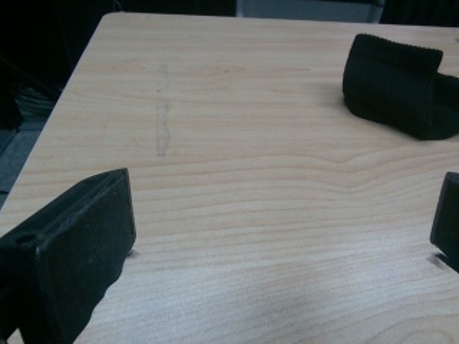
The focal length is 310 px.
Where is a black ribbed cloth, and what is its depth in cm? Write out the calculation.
Pixel: (400, 95)
Endpoints: (399, 130), (417, 47)
Size in the image = sqrt((417 - 399)^2 + (130 - 47)^2) = 85 px
Physical size: about 6.6 cm
Distance from the camera = focal length * physical size / size in the image = 310 * 6.6 / 85 = 24.1 cm
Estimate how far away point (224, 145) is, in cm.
22.3
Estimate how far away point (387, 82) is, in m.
0.250
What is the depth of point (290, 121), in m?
0.258
